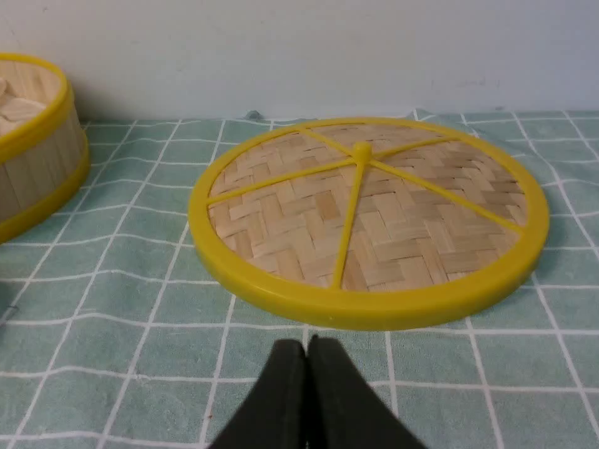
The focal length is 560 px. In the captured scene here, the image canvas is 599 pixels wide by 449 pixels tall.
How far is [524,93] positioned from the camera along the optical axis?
552 mm

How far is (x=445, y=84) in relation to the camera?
548mm

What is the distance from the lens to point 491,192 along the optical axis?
1.279 ft

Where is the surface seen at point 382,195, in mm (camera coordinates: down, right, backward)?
(-20, 56, -382)

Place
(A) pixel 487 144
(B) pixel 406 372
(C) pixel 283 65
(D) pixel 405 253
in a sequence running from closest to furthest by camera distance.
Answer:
(B) pixel 406 372
(D) pixel 405 253
(A) pixel 487 144
(C) pixel 283 65

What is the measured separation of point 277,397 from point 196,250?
0.975 ft

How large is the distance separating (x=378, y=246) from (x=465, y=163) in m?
0.122

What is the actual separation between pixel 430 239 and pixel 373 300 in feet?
0.201

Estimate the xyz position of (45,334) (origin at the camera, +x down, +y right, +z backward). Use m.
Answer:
(0.065, -0.150, -0.331)

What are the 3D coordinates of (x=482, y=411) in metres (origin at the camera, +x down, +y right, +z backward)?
(0.091, 0.089, -0.276)

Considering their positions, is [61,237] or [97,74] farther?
[97,74]

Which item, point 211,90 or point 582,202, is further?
point 211,90

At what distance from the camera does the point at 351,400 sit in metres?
0.088

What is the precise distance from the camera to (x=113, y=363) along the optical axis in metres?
0.307

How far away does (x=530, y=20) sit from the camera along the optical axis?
1.681ft

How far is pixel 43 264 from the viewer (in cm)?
38.6

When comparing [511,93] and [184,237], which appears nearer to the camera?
[184,237]

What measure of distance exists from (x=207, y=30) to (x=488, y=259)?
338 millimetres

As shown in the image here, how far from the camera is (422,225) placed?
360mm

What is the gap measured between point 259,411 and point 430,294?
0.808 feet

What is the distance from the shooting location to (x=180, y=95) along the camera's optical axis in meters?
0.564

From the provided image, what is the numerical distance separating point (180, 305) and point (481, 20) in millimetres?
370

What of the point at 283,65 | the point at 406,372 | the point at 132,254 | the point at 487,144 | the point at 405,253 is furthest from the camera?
the point at 283,65
